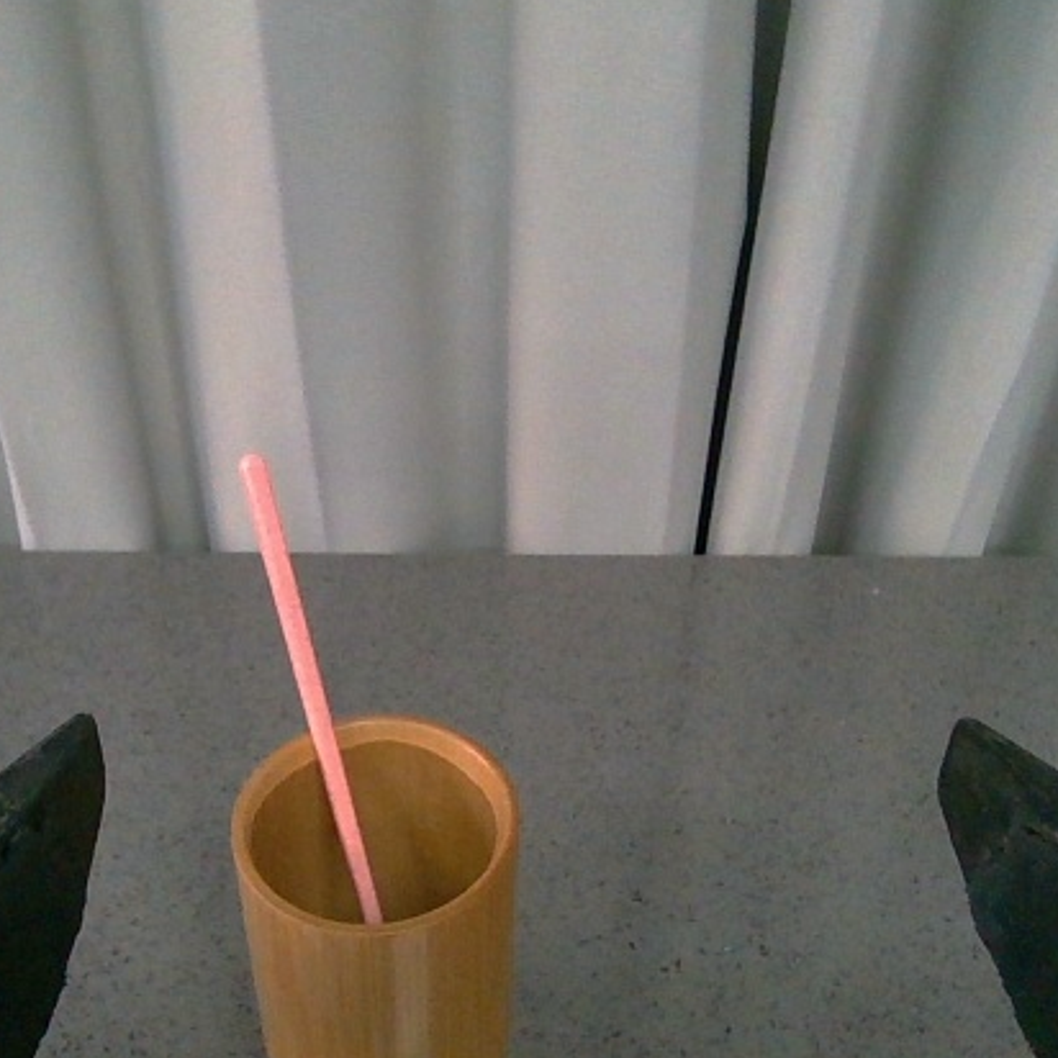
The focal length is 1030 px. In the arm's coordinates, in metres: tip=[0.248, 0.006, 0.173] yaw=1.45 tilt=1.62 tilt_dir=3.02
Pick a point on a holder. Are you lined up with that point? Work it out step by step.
Holder: at (378, 995)
Where the gripper would land, going straight down: below the picture
Offset right in the picture ~ -0.023 m
Offset up in the picture ~ 0.102 m
Picture right, in the arm's axes = (cos(yaw), sin(yaw)) = (cos(1.45), sin(1.45)) = (0.121, 0.993)
Picture up, in the arm's axes = (-sin(yaw), cos(yaw)) = (-0.993, 0.121)
Move = offset right * picture right + offset up * picture up = -0.023 * (0.121, 0.993) + 0.102 * (-0.993, 0.121) = (-0.104, -0.010) m
Target = tip + move = (0.248, 0.006) + (-0.104, -0.010) = (0.144, -0.004) m
Length of the move = sqrt((-0.104)**2 + (-0.010)**2) = 0.104 m
Lined up (within 0.02 m)? 0.104 >= 0.02, so no
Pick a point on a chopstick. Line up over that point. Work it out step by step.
Chopstick: at (309, 686)
Where the gripper would land, going straight down: below the picture
Offset right in the picture ~ -0.046 m
Offset up in the picture ~ 0.177 m
Picture right, in the arm's axes = (cos(yaw), sin(yaw)) = (cos(1.45), sin(1.45)) = (0.121, 0.993)
Picture up, in the arm's axes = (-sin(yaw), cos(yaw)) = (-0.993, 0.121)
Move = offset right * picture right + offset up * picture up = -0.046 * (0.121, 0.993) + 0.177 * (-0.993, 0.121) = (-0.181, -0.024) m
Target = tip + move = (0.248, 0.006) + (-0.181, -0.024) = (0.067, -0.018) m
Length of the move = sqrt((-0.181)**2 + (-0.024)**2) = 0.183 m
Lined up to begin with (within 0.02 m)? 0.183 >= 0.02, so no
